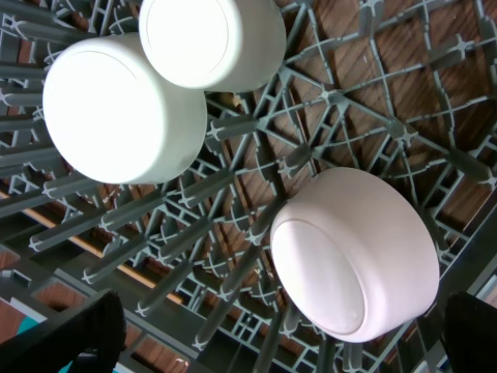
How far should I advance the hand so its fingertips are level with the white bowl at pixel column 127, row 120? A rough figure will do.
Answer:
6in
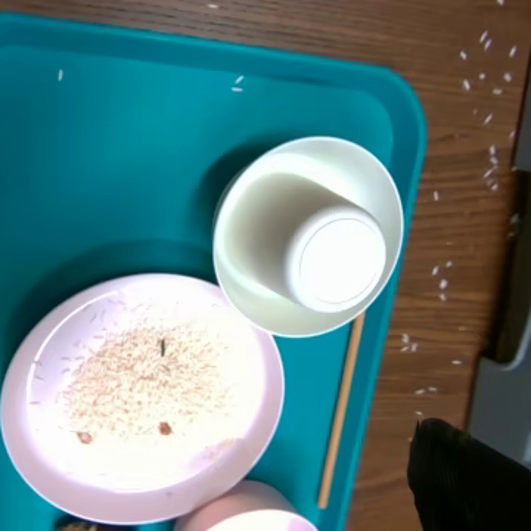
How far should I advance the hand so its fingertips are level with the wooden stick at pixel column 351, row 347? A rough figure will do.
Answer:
9in
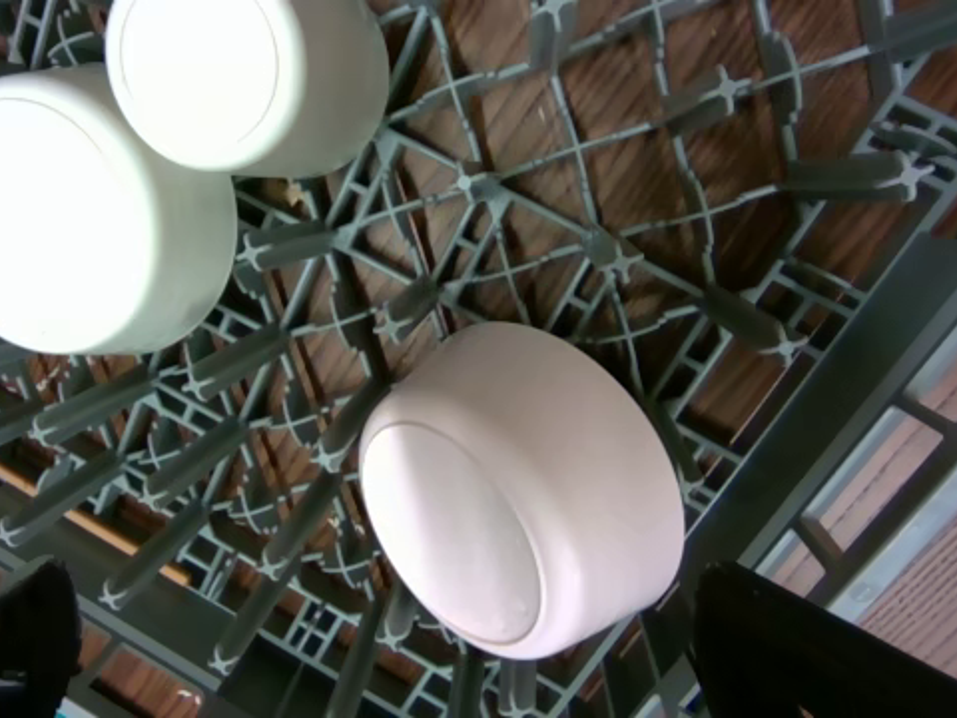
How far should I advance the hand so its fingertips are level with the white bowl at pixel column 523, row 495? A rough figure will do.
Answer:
3in
